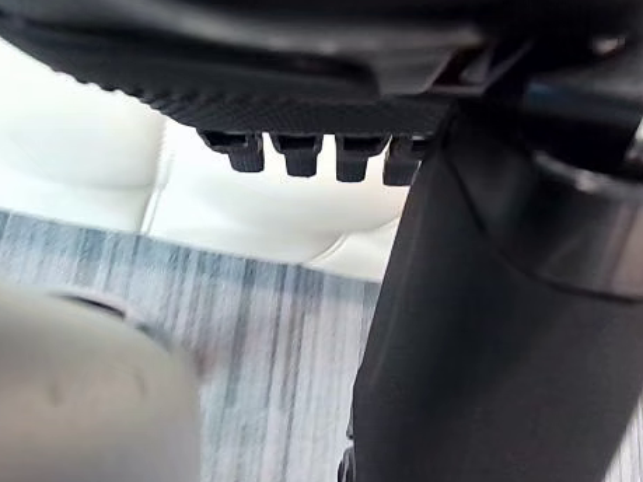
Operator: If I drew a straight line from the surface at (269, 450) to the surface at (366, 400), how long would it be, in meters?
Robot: 0.601 meters
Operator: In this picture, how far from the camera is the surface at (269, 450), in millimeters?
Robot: It's about 602 millimeters away.
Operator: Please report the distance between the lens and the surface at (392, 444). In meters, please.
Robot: 0.065 meters.
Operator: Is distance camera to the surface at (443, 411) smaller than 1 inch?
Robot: No
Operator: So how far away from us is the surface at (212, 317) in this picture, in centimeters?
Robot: Roughly 59.8 centimeters.
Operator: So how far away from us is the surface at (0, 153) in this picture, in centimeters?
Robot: About 32.8 centimeters from the camera.
